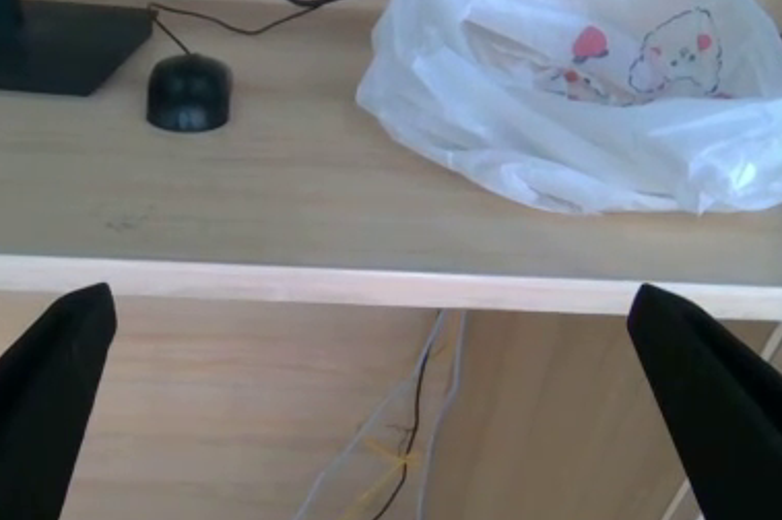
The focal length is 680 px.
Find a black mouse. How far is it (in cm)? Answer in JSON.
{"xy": [192, 79], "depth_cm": 42.5}
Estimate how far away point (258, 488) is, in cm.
114.8
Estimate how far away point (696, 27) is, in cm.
49.5
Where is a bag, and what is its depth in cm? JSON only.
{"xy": [587, 75], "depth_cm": 54.5}
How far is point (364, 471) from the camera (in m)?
1.114
